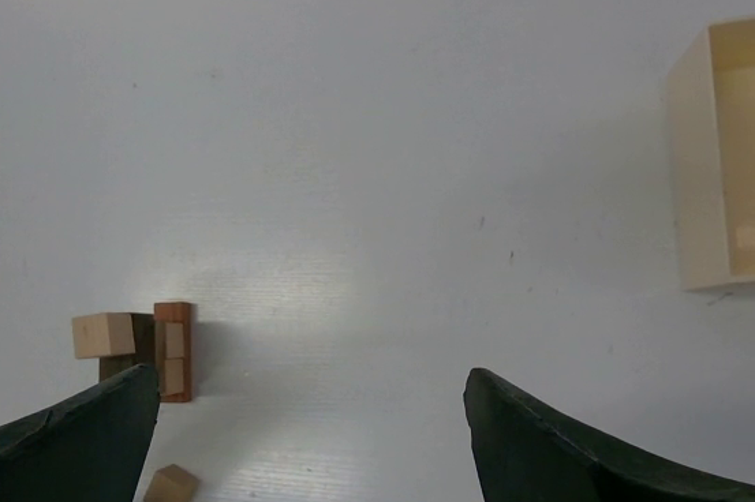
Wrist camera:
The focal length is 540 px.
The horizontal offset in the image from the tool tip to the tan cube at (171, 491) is 13.0 cm to the left.
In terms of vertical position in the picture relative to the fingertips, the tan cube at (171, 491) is further down.
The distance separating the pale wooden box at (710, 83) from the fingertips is 35.6 cm.
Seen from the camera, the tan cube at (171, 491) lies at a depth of 45.7 cm.
